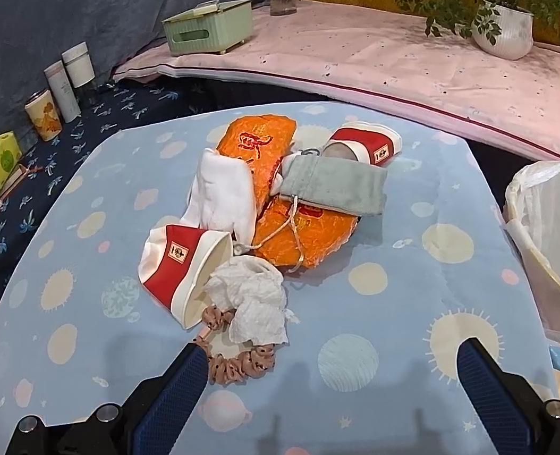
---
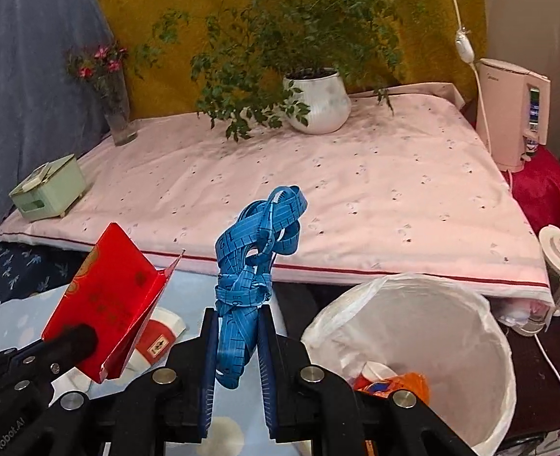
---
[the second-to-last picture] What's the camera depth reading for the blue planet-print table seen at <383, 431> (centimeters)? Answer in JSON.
{"value_cm": 18.8}
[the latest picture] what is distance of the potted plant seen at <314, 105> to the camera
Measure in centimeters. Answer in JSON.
{"value_cm": 61.7}
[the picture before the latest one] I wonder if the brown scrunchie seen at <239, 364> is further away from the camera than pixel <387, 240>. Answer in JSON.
{"value": false}
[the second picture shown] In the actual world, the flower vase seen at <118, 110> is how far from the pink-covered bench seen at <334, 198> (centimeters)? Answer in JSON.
{"value_cm": 91.3}
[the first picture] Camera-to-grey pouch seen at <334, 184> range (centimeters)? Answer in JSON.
{"value_cm": 29.8}
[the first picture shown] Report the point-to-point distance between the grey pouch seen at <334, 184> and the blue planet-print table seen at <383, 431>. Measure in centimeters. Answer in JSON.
{"value_cm": 21.4}
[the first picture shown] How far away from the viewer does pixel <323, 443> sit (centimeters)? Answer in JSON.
{"value_cm": 19.1}
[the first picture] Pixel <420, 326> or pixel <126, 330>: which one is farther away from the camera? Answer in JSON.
{"value": "pixel <126, 330>"}
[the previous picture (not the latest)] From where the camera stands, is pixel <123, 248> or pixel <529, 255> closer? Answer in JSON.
{"value": "pixel <529, 255>"}
